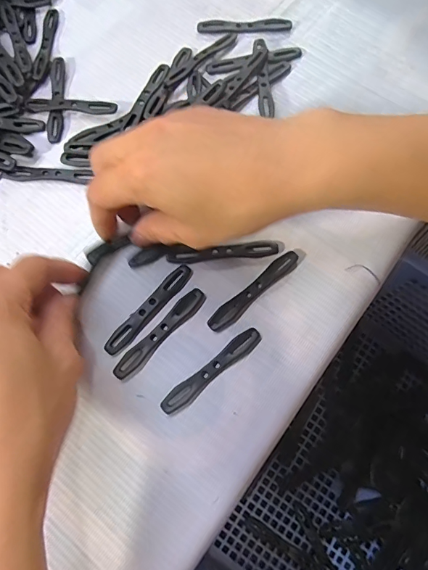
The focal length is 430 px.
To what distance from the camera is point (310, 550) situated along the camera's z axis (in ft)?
1.154

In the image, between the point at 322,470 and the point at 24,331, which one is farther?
the point at 322,470

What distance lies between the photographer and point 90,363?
0.249 m

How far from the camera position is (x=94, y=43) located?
316 millimetres

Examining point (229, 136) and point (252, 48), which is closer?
point (229, 136)

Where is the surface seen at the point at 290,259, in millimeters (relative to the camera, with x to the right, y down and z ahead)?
(47, -16, 263)

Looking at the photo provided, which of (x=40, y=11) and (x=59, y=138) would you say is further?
(x=40, y=11)

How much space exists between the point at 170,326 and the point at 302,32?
0.781 ft

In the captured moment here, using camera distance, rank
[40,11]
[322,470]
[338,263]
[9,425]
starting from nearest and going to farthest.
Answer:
[9,425]
[338,263]
[40,11]
[322,470]

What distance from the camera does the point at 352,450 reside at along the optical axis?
0.379 metres

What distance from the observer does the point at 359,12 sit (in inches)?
12.54

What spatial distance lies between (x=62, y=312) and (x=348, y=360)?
277 millimetres

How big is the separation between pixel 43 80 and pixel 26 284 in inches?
7.16

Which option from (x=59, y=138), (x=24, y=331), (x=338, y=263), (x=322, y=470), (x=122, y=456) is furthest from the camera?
(x=322, y=470)

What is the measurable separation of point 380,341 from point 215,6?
0.321m

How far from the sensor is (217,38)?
0.314 meters

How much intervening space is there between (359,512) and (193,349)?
0.782ft

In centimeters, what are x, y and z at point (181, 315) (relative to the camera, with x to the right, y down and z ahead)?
(-1.9, 1.8, 25.4)

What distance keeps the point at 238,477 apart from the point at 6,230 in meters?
0.208

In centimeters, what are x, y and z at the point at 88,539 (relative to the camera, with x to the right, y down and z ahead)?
(-6.6, 13.4, 22.4)

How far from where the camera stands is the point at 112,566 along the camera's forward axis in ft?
0.720

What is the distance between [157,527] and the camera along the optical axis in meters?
0.225

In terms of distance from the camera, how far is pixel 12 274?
0.201 metres
